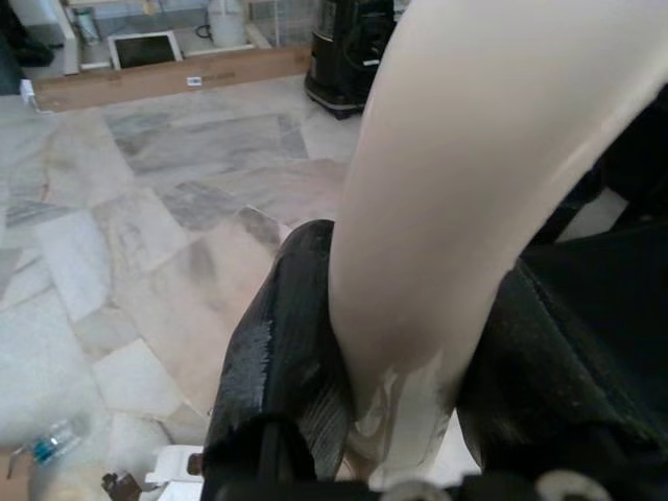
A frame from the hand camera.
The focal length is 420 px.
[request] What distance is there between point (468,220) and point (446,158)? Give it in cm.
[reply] 1.3 centimeters.
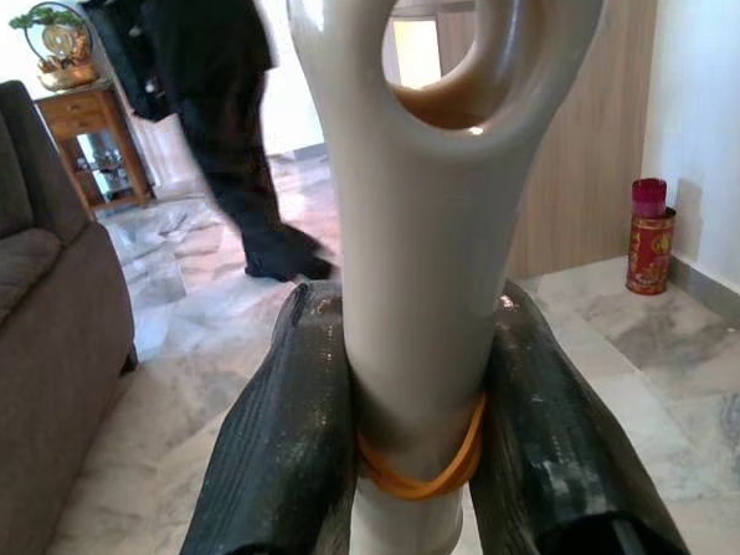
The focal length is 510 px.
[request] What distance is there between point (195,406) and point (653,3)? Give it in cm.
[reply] 155.0 centimeters.
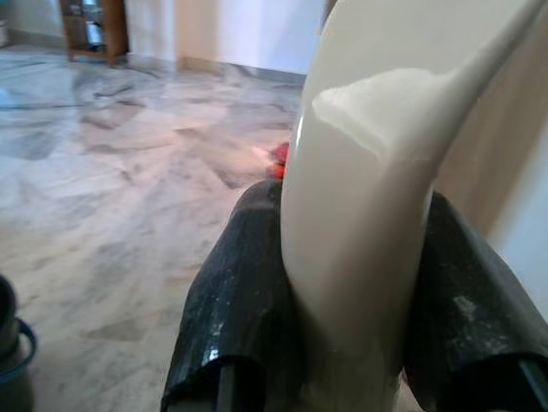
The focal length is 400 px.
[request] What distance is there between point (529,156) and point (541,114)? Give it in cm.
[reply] 8.5 centimeters.
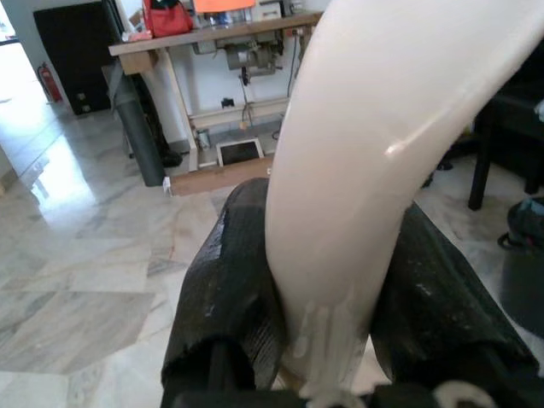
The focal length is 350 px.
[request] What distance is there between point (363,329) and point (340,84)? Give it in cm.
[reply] 5.1 centimeters.
